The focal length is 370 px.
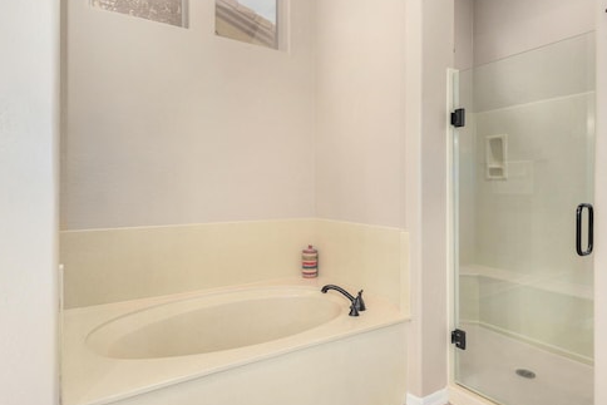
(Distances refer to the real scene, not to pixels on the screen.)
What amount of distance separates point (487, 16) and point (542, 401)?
2.70 metres

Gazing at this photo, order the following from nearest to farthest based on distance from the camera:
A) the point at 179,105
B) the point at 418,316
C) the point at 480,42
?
the point at 418,316 → the point at 179,105 → the point at 480,42

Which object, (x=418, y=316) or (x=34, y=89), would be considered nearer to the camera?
(x=34, y=89)

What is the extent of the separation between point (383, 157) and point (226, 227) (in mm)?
1089

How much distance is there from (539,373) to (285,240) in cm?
162

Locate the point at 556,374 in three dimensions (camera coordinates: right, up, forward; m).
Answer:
(1.15, -0.78, 1.70)

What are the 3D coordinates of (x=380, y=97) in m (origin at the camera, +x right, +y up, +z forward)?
(0.45, 0.62, 2.16)

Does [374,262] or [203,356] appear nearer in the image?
[203,356]

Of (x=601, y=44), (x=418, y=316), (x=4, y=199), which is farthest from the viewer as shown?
(x=418, y=316)

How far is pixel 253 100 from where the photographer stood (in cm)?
249

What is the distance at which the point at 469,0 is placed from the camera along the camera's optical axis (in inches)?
118

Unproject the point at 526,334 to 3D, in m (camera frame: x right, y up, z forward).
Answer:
(1.10, -0.65, 1.85)

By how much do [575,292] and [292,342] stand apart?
1.27 metres

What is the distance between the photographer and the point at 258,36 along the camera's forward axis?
262cm

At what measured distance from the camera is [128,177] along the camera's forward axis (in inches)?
83.3

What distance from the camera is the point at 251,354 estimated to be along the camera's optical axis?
1.52 meters

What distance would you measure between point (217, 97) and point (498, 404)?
2.28m

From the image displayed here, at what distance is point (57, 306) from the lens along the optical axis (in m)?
1.06

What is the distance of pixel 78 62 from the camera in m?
1.96

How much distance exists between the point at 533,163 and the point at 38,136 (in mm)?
1941

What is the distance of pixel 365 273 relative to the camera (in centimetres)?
230

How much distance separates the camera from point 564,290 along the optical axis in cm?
169
